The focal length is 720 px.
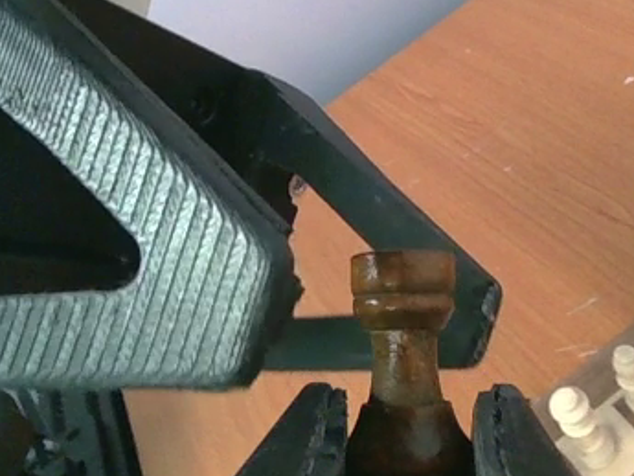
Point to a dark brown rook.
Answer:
(405, 339)

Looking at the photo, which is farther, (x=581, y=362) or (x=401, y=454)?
(x=581, y=362)

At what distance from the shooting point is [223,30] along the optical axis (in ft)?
2.119

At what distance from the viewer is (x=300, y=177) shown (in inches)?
5.79

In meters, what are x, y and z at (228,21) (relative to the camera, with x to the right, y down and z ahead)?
(-0.078, -0.195, 0.643)

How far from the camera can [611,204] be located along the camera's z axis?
0.417 m

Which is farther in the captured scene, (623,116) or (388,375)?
(623,116)

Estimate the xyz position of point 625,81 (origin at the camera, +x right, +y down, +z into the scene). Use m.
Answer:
(0.217, -0.109, 0.476)

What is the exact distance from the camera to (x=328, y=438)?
7.8 centimetres

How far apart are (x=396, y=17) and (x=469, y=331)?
62.4 cm

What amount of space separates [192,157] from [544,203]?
0.401m

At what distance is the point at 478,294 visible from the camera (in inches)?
4.77

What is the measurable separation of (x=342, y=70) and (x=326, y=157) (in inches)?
22.93

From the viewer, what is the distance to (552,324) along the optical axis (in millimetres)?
389

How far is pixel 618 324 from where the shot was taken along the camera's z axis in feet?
1.203

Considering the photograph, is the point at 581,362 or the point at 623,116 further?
the point at 623,116

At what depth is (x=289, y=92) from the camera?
0.521 ft

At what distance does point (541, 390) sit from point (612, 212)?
0.393 feet
